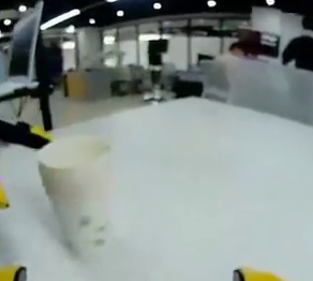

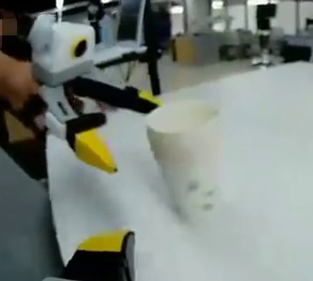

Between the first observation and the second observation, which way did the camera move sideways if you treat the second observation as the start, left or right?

right

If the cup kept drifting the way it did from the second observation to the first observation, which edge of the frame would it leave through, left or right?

left

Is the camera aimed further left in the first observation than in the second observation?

no

